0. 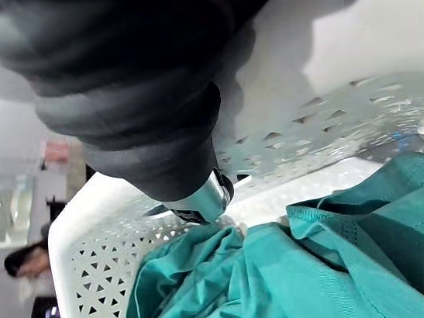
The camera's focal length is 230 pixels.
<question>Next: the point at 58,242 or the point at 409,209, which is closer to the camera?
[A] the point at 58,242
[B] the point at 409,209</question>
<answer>[B] the point at 409,209</answer>
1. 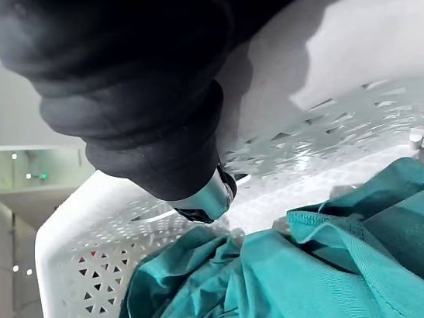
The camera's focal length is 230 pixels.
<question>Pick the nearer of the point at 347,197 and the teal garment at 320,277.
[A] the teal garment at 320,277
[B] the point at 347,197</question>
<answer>[A] the teal garment at 320,277</answer>
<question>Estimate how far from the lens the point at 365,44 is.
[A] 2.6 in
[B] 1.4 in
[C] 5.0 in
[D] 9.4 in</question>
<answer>[A] 2.6 in</answer>
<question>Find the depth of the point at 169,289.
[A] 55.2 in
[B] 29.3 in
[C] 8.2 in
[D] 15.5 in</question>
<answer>[C] 8.2 in</answer>
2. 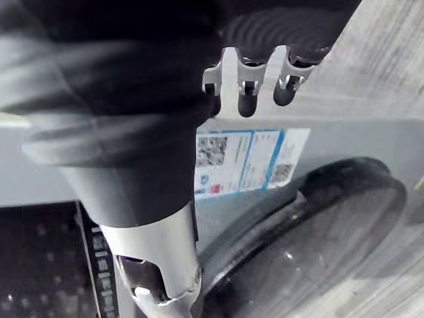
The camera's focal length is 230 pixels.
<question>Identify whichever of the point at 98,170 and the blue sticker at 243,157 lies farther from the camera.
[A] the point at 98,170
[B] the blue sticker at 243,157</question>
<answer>[B] the blue sticker at 243,157</answer>
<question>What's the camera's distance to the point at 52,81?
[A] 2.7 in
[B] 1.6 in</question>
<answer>[B] 1.6 in</answer>
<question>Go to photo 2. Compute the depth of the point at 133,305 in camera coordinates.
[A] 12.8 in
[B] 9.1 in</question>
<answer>[B] 9.1 in</answer>
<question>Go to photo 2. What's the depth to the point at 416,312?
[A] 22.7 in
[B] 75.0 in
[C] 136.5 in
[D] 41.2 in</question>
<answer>[A] 22.7 in</answer>
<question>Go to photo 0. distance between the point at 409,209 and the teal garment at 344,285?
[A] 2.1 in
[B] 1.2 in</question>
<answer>[A] 2.1 in</answer>
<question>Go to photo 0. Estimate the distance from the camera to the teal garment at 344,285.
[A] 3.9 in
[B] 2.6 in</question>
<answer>[A] 3.9 in</answer>
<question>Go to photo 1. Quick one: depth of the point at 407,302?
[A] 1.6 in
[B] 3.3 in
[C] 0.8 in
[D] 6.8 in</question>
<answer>[B] 3.3 in</answer>
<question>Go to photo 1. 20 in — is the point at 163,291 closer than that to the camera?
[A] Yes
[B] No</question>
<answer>[A] Yes</answer>
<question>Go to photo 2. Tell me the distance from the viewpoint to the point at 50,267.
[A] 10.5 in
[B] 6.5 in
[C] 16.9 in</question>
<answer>[B] 6.5 in</answer>
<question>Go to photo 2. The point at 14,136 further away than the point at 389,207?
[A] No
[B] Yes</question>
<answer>[A] No</answer>
